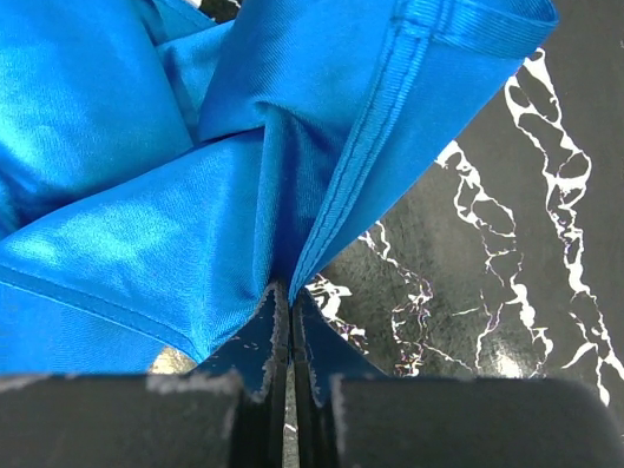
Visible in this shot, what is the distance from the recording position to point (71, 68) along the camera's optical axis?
0.604 ft

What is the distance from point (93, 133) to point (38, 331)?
0.095 meters

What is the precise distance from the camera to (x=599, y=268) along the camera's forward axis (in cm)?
26.3

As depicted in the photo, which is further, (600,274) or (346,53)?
(600,274)

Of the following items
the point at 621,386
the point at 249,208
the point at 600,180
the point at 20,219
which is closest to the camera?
the point at 249,208

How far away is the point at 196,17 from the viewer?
0.644ft

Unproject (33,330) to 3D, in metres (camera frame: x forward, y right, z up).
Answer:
(0.207, -0.128, -0.045)

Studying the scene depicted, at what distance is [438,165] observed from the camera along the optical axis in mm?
234

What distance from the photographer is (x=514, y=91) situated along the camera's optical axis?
9.01 inches

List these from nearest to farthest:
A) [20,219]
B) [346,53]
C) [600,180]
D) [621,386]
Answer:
[346,53] → [20,219] → [600,180] → [621,386]

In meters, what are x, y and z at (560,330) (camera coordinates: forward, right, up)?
(0.272, 0.145, -0.056)

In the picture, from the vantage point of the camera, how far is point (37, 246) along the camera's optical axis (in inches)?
7.02

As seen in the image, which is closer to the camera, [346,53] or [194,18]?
[346,53]

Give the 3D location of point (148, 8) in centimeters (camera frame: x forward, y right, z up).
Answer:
(19.6, -7.1, 9.7)

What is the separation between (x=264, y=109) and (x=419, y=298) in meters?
0.142

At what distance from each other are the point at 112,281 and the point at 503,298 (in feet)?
0.666

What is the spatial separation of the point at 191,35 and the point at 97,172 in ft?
0.236

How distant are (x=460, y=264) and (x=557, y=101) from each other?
0.310 feet

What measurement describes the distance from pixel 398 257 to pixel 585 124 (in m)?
0.117

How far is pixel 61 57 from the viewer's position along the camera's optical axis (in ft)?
0.598

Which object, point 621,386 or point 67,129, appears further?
point 621,386

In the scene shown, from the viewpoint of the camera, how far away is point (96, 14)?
183mm

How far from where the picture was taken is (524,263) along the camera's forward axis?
256mm
